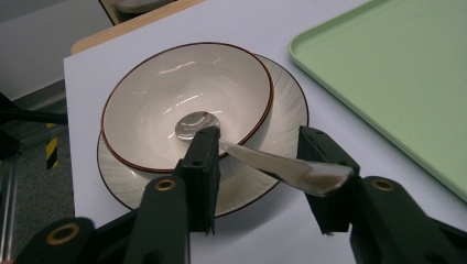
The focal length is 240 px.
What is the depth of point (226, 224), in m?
0.175
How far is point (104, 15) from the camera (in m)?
1.166
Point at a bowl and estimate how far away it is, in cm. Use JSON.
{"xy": [205, 76], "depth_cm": 19.9}
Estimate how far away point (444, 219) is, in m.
0.155
